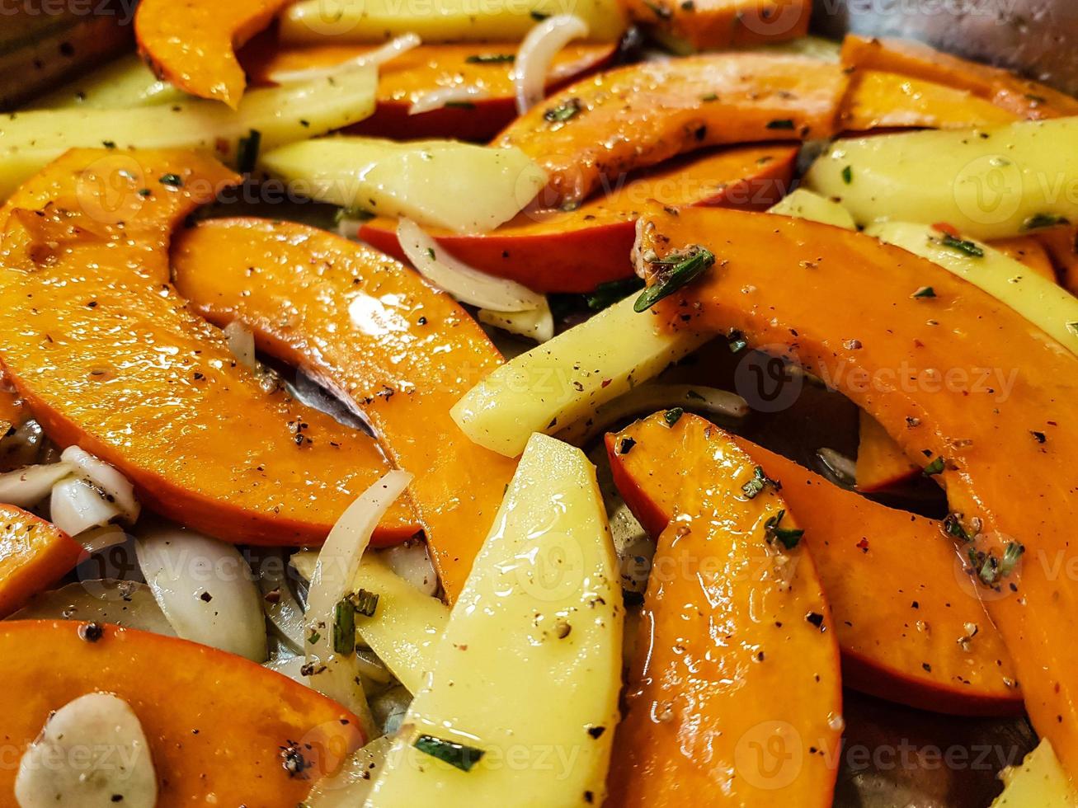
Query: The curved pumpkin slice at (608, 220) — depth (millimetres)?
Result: 227 mm.
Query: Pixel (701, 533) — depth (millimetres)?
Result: 185 mm.
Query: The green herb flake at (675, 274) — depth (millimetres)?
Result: 205 mm.
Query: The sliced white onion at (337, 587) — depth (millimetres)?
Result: 188 mm.
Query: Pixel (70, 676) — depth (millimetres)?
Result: 177 mm.
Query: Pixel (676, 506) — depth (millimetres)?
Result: 188 mm.
